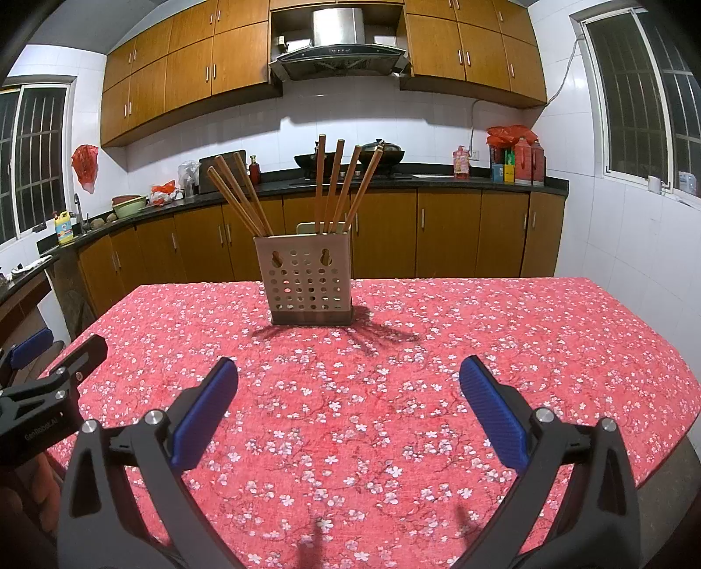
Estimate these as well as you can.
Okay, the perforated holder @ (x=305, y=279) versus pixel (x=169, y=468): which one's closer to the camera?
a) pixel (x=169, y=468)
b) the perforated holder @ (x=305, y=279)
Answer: a
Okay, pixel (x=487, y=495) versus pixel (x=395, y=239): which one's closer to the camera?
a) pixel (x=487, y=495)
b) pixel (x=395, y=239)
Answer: a
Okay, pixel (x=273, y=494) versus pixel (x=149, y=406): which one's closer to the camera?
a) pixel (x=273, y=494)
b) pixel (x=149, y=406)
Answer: a
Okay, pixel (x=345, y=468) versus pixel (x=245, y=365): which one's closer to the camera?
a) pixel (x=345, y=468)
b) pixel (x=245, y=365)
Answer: a
